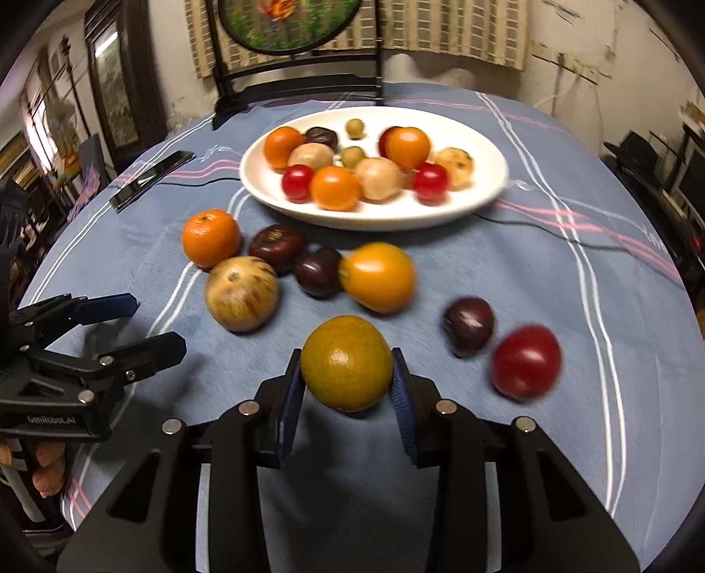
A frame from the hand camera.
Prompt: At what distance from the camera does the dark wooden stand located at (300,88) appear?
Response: 438 mm.

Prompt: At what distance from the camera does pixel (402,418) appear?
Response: 86 mm.

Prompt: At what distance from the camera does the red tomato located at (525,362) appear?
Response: 98 mm.

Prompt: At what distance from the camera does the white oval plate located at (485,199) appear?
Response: 164 mm.

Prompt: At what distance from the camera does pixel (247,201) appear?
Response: 227 mm.

